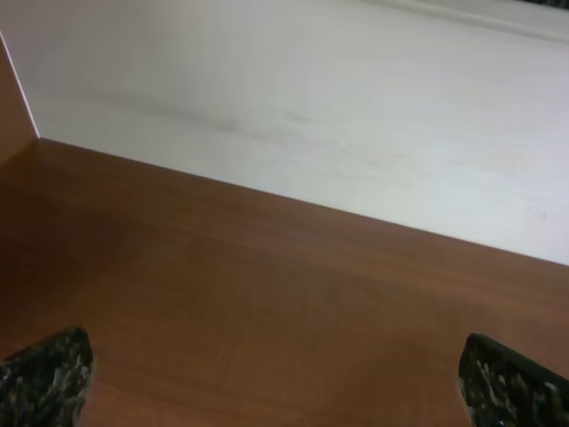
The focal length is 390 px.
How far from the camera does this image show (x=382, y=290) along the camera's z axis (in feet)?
2.02

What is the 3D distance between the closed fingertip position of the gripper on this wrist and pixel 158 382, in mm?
432

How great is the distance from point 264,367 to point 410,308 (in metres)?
0.25

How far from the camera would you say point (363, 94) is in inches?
23.30

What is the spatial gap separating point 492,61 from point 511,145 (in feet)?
0.47

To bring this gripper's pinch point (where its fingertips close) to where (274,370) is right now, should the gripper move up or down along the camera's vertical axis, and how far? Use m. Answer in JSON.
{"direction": "down", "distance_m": 0.168}

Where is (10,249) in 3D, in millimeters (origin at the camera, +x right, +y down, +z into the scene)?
(-409, 54, 569)

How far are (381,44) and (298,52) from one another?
12.0cm

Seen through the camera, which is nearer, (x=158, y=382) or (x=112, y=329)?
(x=158, y=382)

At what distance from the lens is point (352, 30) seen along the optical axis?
0.54 m

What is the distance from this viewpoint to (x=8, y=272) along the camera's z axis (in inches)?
21.32

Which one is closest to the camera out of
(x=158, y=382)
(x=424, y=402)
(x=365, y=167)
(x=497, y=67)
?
(x=158, y=382)

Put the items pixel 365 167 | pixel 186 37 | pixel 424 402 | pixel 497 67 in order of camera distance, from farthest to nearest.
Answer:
1. pixel 365 167
2. pixel 186 37
3. pixel 497 67
4. pixel 424 402

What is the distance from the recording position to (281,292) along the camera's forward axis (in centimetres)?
58.6

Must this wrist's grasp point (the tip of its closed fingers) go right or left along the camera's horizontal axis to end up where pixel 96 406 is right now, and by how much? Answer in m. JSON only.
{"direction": "left", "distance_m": 0.213}

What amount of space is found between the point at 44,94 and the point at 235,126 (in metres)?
0.36

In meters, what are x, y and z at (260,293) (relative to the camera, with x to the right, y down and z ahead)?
(-0.037, 0.120, 0.579)

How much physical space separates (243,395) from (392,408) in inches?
7.41

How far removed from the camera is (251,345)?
0.52 meters

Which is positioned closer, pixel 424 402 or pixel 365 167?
pixel 424 402

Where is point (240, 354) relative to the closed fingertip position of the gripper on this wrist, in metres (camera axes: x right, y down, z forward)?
(-0.057, 0.151, 0.410)

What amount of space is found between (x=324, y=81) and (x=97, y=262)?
44.0 centimetres

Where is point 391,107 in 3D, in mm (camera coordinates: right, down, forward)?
(167, -165, 597)

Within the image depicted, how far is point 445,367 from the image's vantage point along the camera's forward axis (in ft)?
1.75

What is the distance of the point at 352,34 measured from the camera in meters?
0.54

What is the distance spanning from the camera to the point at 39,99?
71.5 centimetres

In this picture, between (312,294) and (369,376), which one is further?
(312,294)
